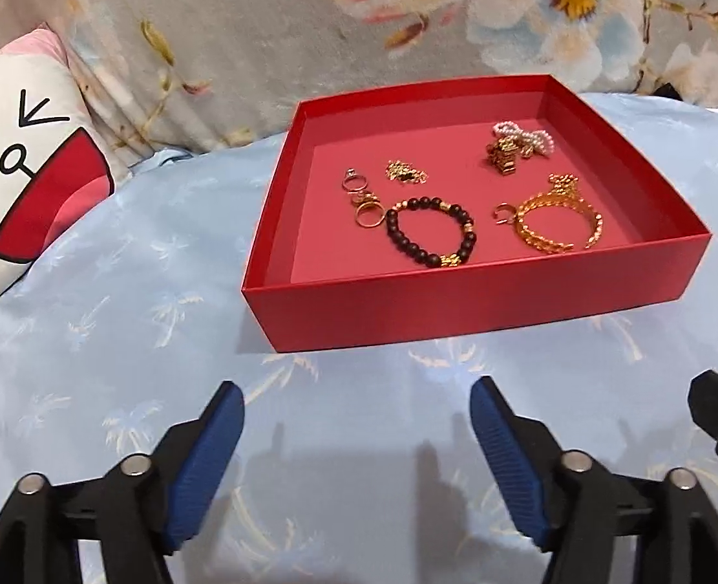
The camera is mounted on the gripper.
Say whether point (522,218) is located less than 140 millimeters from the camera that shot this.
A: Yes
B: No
B
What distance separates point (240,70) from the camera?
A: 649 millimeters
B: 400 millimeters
B
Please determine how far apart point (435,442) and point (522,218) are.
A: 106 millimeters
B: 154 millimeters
B
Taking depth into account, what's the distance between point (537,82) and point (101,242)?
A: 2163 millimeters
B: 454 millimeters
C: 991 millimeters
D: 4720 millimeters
B
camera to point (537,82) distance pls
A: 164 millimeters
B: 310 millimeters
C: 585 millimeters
B
